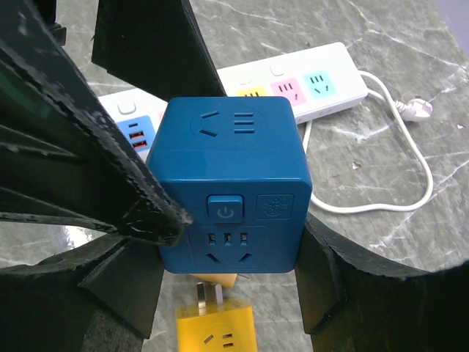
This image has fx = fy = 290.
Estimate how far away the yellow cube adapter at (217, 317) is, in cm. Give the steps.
True size ≈ 5.8 cm
Endpoints: (176, 317), (253, 317)
Size in the image = 253 − 176 = 77 px
Depth = focal length × true size ÷ size in the image = 290 × 5.8 ÷ 77 = 21.8 cm
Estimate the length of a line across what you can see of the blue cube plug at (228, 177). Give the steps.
True size ≈ 7.9 cm
Endpoints: (228, 98), (230, 272)
Size in the image = √((230 − 228)² + (272 − 98)²) = 174 px
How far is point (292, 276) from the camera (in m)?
0.300
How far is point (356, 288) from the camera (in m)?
0.060
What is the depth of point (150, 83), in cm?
15.2
